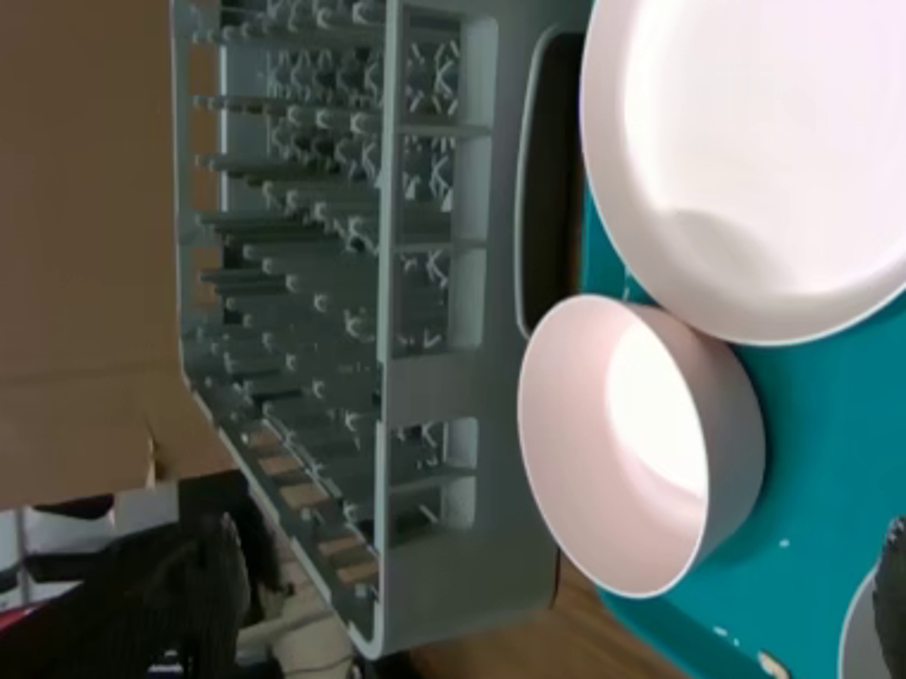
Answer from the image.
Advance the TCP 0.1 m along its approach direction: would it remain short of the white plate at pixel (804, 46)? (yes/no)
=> Yes.
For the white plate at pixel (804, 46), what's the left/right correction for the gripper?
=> Right 0.087 m.
